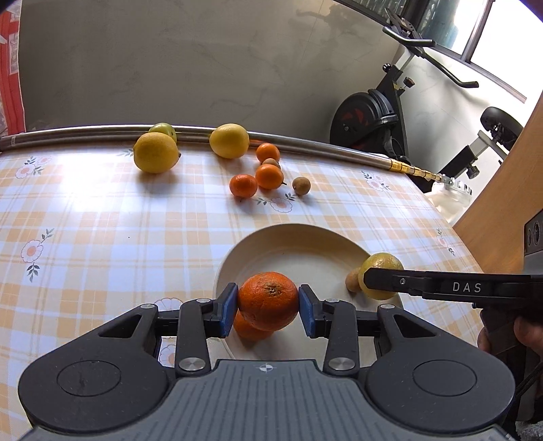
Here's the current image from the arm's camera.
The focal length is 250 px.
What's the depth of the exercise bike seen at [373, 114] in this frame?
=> 109.9 cm
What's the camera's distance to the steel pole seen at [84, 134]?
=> 32.1 cm
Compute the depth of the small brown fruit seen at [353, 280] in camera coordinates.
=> 25.4 cm
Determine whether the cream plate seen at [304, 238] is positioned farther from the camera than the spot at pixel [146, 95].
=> no
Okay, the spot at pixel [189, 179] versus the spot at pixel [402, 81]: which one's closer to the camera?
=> the spot at pixel [189, 179]
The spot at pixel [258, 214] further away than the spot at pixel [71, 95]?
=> no
